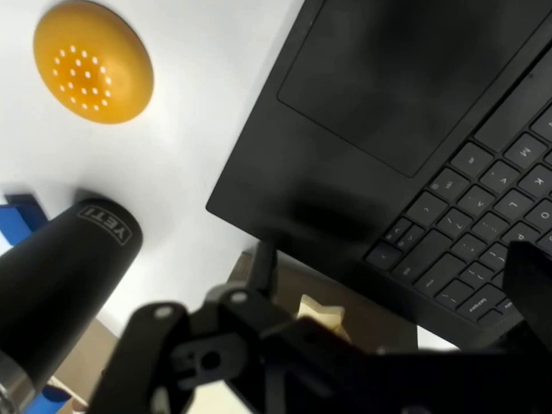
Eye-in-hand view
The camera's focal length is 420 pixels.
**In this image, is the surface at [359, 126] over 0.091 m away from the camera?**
Yes.

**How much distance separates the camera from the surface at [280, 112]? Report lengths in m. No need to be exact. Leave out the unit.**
0.24

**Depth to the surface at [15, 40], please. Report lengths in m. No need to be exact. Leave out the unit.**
0.27

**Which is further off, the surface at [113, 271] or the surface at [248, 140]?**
surface at [113, 271]

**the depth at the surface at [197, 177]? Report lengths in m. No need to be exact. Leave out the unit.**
0.29

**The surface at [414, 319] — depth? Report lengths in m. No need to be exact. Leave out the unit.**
0.30

